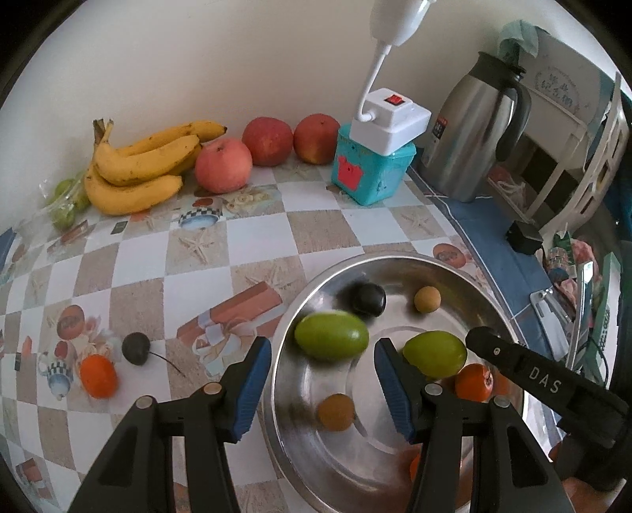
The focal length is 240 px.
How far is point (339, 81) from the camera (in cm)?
30.8
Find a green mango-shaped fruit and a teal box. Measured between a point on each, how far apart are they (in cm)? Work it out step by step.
Green mango-shaped fruit: pixel (330, 335), depth ≈ 15.4 cm
Teal box: pixel (369, 177), depth ≈ 25.6 cm
Offset across the image ≈ 16.0 cm
Depth offset = 25.6 − 15.4 = 10.2 cm
Total distance = √(offset across the image² + depth offset²) = √(16.0² + 10.2²) = 19.0 cm
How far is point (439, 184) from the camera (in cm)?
35.6
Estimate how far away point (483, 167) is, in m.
0.306
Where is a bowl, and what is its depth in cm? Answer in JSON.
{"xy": [356, 469], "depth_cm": 13.5}
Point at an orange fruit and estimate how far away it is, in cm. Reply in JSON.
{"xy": [474, 382], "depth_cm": 15.5}
